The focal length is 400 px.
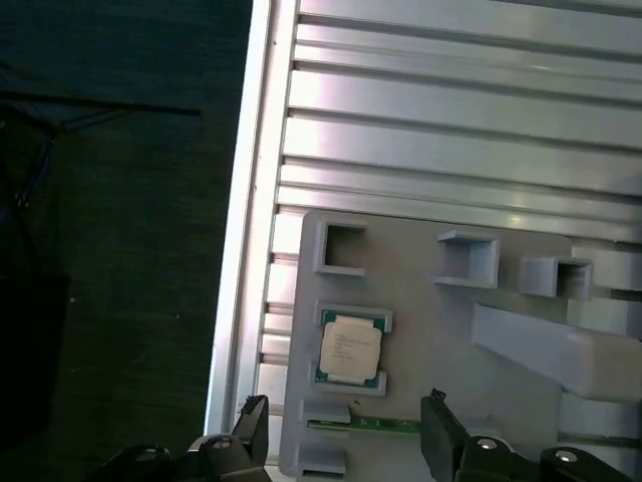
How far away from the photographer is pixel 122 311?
1126 mm

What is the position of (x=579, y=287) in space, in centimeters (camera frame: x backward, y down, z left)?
(-28.3, 3.0, -18.6)

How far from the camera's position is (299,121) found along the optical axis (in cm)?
32.4

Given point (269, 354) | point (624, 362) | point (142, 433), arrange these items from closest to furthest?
1. point (624, 362)
2. point (269, 354)
3. point (142, 433)

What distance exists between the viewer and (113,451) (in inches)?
44.04

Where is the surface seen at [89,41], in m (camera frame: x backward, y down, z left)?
(-1.163, -0.606, 0.681)

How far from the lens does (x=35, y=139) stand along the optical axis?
1.075 metres

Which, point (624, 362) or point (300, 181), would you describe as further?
point (300, 181)

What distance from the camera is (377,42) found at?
32.7 cm

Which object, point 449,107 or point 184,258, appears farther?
point 184,258

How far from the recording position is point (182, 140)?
1.149 m

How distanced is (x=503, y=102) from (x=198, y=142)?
38.70 inches

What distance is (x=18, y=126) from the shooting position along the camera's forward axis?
108.3 centimetres

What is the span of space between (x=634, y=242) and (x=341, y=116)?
26.4cm

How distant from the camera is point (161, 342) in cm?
112.3

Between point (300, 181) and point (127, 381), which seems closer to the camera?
point (300, 181)

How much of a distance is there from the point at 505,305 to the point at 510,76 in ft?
0.619

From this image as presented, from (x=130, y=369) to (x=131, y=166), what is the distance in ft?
1.906

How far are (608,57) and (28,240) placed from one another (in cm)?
129.3

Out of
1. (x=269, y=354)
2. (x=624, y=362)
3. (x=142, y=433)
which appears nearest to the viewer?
(x=624, y=362)

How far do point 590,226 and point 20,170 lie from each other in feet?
4.234

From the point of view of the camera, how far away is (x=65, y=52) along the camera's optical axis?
116.1 centimetres

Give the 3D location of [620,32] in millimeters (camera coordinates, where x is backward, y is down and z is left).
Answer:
(-329, -179, -251)
